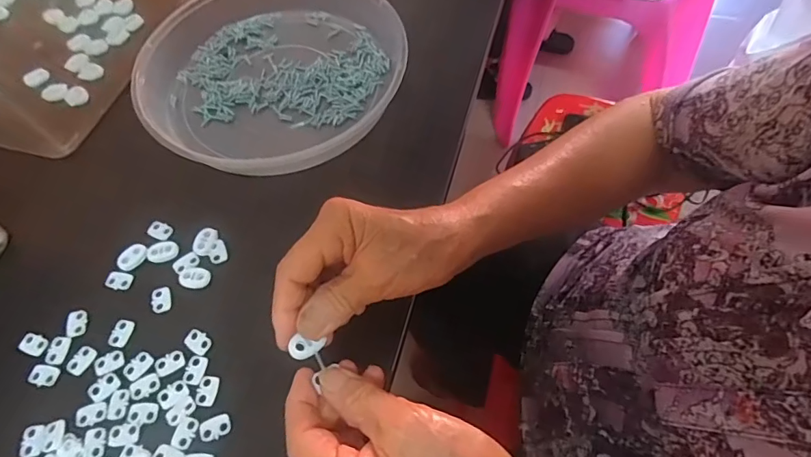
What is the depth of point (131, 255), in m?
0.356
